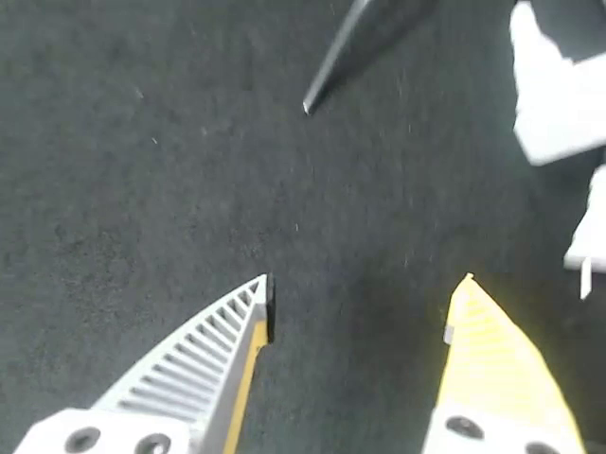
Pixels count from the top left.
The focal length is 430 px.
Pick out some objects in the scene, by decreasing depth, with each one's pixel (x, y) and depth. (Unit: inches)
- thin gray metal rod: [315, 84], 7.4 in
- white plastic object: [587, 250], 6.3 in
- white plastic object: [561, 109], 6.1 in
- white plastic object: [190, 390], 3.3 in

